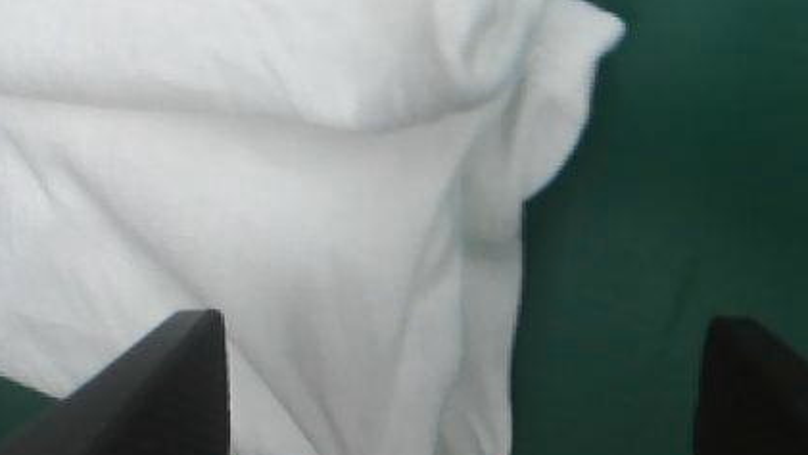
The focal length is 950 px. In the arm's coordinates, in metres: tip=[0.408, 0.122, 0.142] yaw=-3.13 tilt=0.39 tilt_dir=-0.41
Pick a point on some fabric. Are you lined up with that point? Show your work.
Fabric: pixel (189, 50)
Going straight down, the gripper lands at: (570, 246)
Error right in the picture ≈ -0.054 m
Error up in the picture ≈ 0.038 m
Picture right, in the arm's axes = (cos(yaw), sin(yaw)) = (cos(-3.13), sin(-3.13)) = (-1.000, -0.012)
Picture up, in the arm's axes = (-sin(yaw), cos(yaw)) = (0.012, -1.000)
Move = error right * picture right + error up * picture up = -0.054 * (-1.000, -0.012) + 0.038 * (0.012, -1.000) = (0.054, -0.037) m
Goal = tip + move = (0.408, 0.122) + (0.054, -0.037) = (0.462, 0.085) m
Distance to move = sqrt(0.054^2 + (-0.037)^2) = 0.065 m
Lined up (within 0.02 m)? 0.065 >= 0.02, so no
